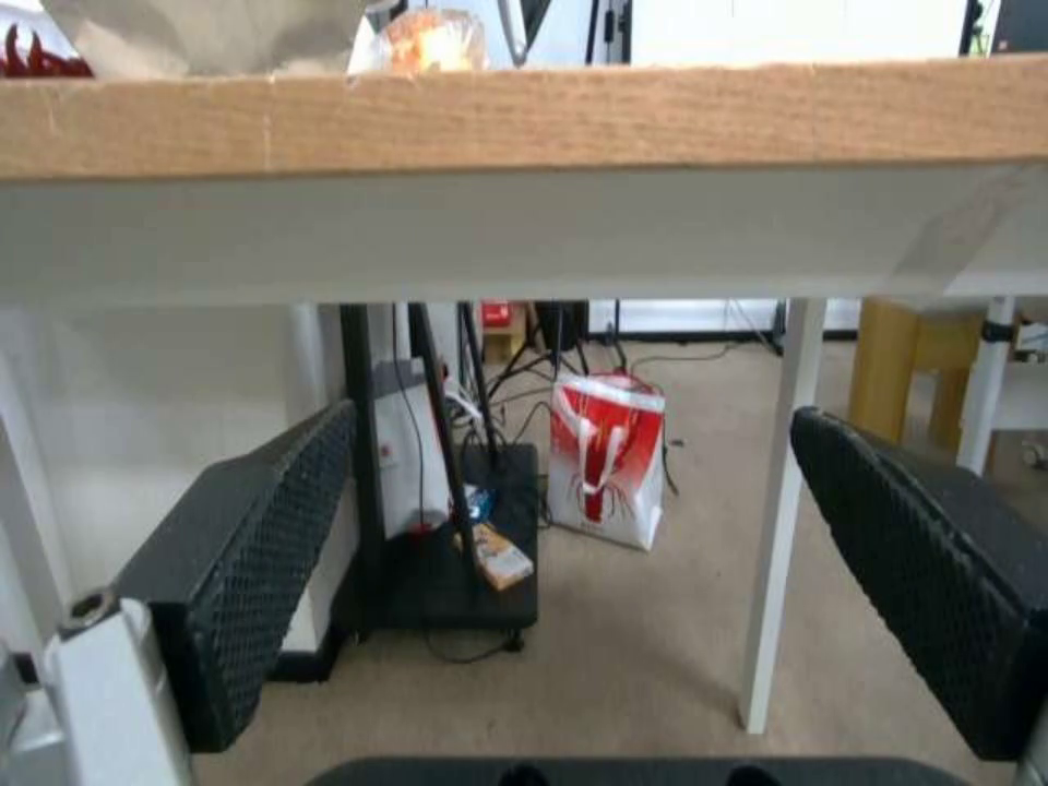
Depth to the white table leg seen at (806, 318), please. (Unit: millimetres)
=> About 735 mm from the camera.
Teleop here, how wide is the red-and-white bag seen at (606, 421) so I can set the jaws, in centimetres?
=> About 29.1 cm, judging by the image.
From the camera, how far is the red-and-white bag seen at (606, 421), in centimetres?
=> The camera is 133.2 cm from the red-and-white bag seen at (606, 421).
